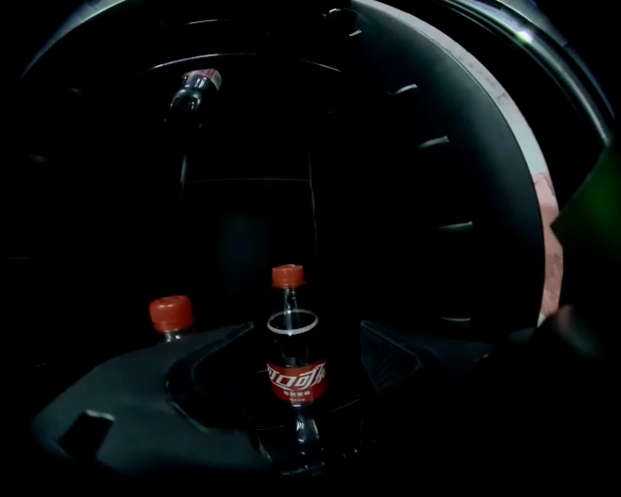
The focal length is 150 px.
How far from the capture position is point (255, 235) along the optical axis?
0.276 meters

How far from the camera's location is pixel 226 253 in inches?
10.19

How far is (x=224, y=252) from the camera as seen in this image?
258 millimetres

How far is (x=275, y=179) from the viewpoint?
0.289m

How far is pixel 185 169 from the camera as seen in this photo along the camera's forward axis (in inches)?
9.00

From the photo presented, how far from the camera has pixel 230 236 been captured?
26.1cm
